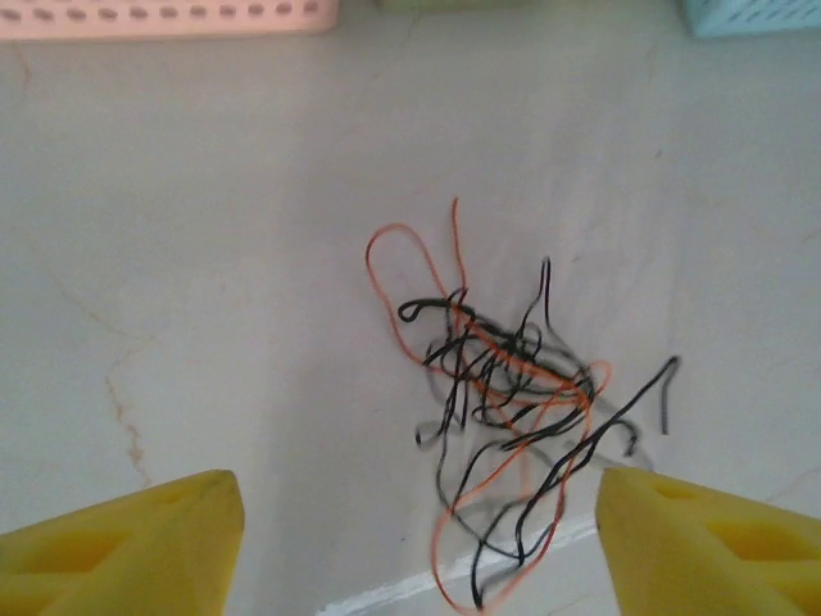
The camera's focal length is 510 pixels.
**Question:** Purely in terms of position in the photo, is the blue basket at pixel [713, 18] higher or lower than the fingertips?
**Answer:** higher

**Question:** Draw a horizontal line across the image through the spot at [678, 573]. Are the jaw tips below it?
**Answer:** no

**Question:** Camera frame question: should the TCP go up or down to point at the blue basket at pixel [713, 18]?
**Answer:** up

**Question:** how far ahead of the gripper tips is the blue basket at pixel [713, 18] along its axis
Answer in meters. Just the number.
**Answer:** 0.298

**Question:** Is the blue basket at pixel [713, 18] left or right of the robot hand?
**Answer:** right

